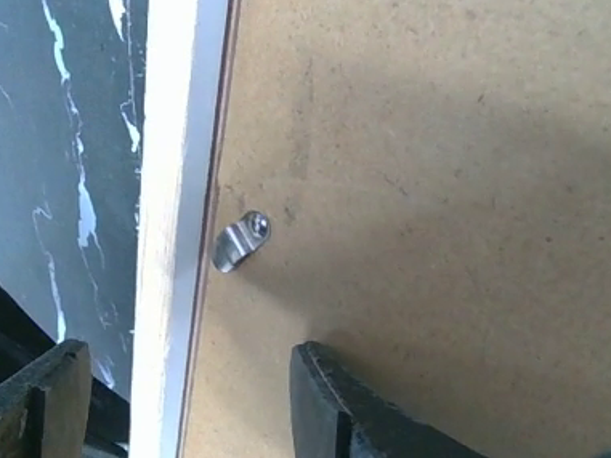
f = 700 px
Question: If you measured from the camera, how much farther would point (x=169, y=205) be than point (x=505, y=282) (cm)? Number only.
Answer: 4.8

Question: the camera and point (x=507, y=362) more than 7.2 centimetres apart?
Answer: Yes.

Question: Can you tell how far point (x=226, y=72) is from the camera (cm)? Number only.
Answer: 13.9

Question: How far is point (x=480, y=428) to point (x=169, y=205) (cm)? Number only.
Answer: 8.1

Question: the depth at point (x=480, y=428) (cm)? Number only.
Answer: 12.2

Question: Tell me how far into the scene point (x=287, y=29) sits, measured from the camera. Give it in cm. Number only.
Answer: 12.4

